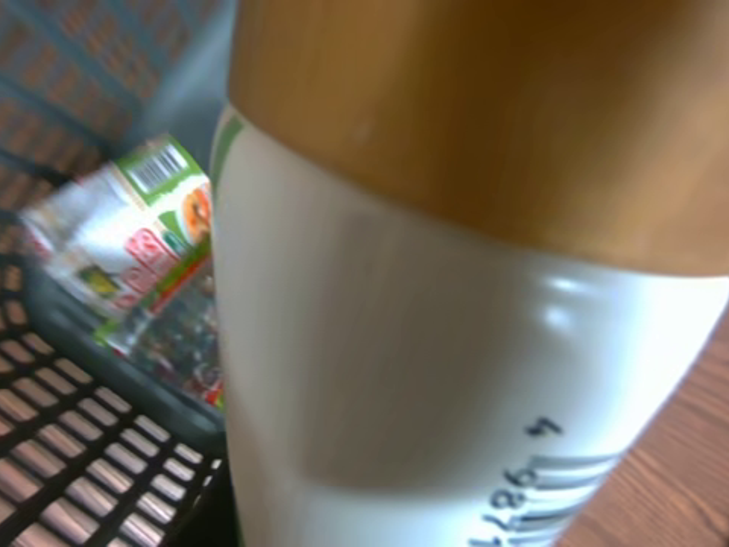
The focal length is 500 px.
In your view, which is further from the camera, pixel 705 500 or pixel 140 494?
pixel 705 500

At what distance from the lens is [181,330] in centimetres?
33.9

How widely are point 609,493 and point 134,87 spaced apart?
1.661ft

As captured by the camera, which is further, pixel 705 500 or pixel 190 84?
pixel 705 500

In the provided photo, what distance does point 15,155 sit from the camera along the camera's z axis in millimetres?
269

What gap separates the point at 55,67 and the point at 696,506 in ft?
1.953

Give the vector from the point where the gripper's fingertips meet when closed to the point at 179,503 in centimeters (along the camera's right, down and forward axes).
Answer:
(-10.9, 11.2, 20.8)

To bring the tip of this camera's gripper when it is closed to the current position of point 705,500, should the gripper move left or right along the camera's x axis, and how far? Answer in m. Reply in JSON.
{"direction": "right", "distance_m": 0.308}

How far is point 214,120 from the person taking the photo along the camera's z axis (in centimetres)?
36.4

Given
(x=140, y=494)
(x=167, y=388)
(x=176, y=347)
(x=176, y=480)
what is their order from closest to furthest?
(x=140, y=494)
(x=176, y=480)
(x=176, y=347)
(x=167, y=388)

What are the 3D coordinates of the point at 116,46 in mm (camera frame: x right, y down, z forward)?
(-154, -141, 293)

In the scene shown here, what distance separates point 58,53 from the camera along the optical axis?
25.5 cm

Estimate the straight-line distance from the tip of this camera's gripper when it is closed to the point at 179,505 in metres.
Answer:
0.259

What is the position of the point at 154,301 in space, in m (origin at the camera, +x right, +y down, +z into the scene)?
(-0.144, 0.019, 0.328)

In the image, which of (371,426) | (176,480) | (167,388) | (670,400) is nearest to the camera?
(371,426)

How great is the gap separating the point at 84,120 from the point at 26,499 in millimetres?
225

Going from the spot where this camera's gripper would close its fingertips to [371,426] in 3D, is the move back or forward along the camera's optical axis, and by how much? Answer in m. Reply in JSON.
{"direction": "back", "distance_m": 0.027}

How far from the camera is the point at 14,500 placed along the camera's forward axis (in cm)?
23.4

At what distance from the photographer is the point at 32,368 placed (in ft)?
1.026

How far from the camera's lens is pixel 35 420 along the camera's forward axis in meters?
0.282

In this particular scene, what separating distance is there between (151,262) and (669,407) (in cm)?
44.3

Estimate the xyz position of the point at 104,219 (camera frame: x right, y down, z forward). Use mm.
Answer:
(-155, -32, 282)

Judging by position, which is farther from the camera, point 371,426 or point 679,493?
point 679,493

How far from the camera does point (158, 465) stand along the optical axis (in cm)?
31.9

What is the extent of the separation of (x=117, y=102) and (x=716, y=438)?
1.838 feet

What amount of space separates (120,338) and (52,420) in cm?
6.8

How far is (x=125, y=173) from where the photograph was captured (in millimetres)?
288
